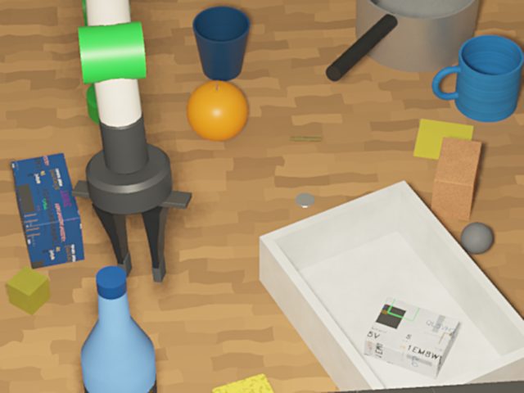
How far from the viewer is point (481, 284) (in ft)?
6.59

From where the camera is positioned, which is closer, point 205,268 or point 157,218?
point 157,218

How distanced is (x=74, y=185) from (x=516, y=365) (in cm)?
63.1

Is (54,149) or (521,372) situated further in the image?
(54,149)

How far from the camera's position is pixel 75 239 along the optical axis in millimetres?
2108

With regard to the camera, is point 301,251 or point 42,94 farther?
point 42,94

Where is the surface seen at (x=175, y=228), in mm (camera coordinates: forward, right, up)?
(2175, -108, -40)

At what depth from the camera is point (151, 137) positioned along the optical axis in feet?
7.52

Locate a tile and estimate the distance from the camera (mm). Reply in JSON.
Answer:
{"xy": [435, 135], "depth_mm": 2292}

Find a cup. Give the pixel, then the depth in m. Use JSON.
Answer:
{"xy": [221, 41], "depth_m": 2.391}

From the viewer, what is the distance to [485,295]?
6.583 ft

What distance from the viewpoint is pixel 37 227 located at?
2076 millimetres

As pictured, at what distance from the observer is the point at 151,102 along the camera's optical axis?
7.677 ft

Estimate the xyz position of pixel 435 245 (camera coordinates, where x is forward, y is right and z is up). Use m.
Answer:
(2.083, 0.207, -0.058)

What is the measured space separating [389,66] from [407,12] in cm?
11.9

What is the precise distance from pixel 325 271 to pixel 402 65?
39.1 centimetres

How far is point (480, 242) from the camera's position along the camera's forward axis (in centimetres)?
211.7

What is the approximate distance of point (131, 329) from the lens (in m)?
1.75

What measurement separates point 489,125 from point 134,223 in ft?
1.62
